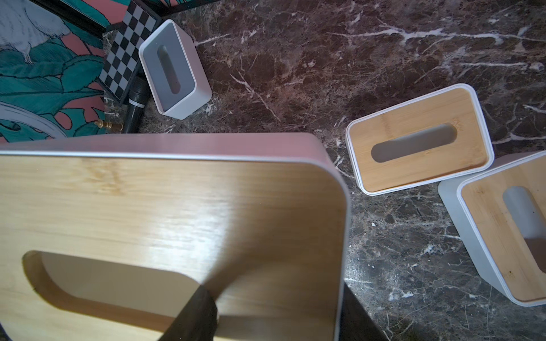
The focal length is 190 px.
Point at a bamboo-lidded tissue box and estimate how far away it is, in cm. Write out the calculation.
Pixel: (423, 141)
Edge pixels: (407, 101), (429, 182)
Size in the image = √((429 − 407)² + (182 − 101)²) = 84 px
True size ≈ 12.4 cm
Depth = focal length × true size / size in the image = 190 × 12.4 / 84 = 28.0 cm
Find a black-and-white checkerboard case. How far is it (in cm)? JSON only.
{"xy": [122, 66], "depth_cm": 52.7}
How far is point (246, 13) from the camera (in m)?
0.446
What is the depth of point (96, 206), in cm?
7.9
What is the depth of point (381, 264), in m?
0.375
